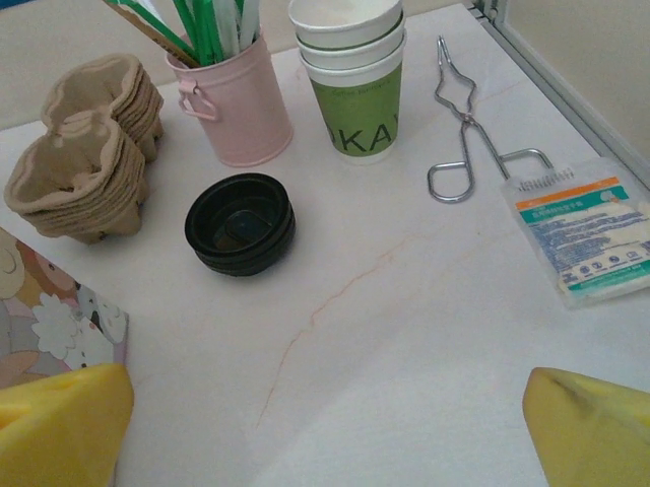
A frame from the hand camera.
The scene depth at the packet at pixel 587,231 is 30cm.
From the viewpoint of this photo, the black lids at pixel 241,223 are 34cm away.
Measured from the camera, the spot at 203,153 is 46cm away.
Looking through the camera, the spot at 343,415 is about 26cm away.
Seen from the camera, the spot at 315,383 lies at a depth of 28cm.
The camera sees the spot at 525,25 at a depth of 52cm.
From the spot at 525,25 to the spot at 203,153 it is 45cm.
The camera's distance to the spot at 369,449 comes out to 25cm.
